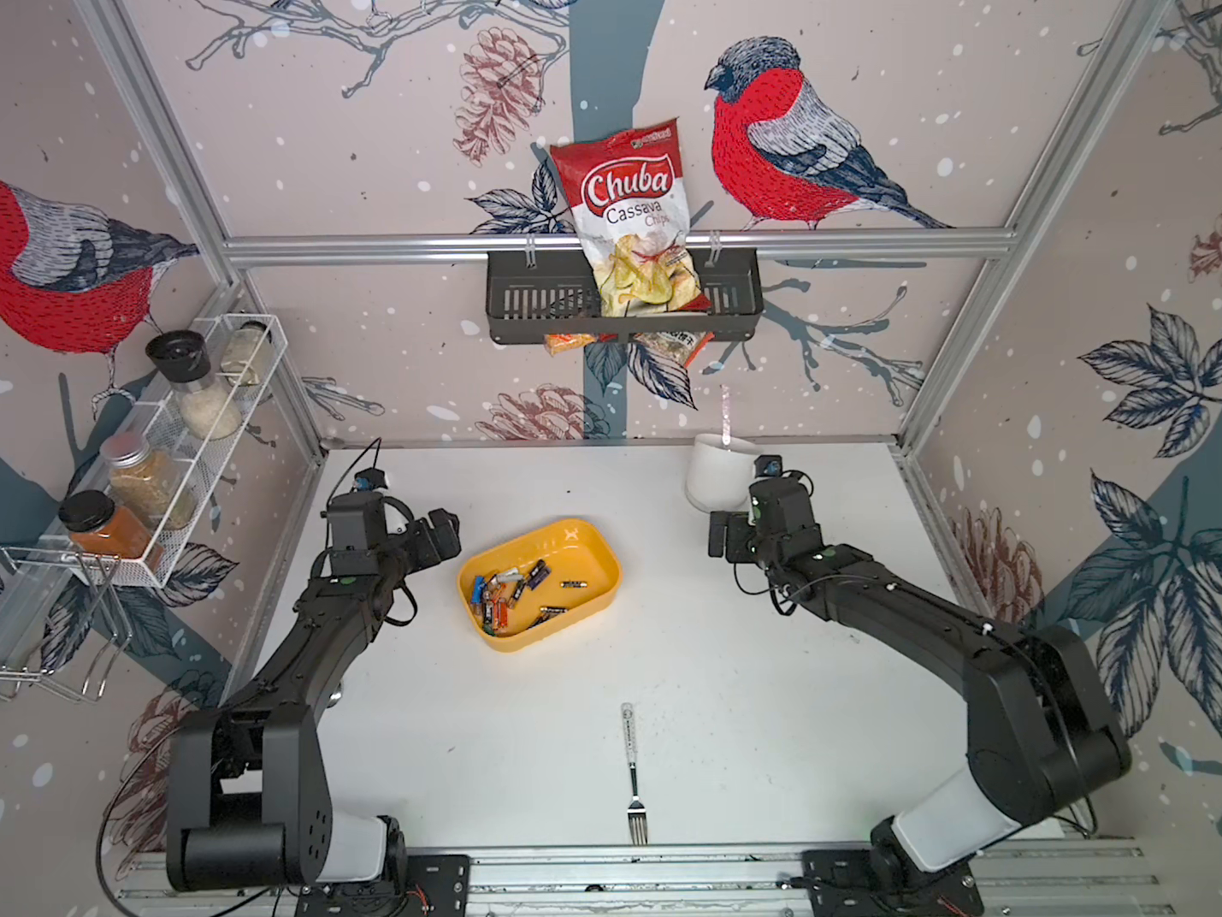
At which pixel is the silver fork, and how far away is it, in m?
(637, 817), 0.801 m
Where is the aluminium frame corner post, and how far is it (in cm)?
(220, 231), 92.1 cm
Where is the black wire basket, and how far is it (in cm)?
(547, 301), 108.4 cm
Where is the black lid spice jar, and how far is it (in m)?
(209, 410), 0.782 m
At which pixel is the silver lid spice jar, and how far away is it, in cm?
(143, 478), 65.1 cm
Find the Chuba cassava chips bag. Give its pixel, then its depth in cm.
(626, 192), 83.3 cm
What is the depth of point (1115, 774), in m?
0.466
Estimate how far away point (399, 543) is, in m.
0.770
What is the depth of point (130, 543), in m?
0.640
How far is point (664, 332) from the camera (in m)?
0.914
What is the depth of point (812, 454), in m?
1.256
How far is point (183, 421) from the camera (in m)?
0.786
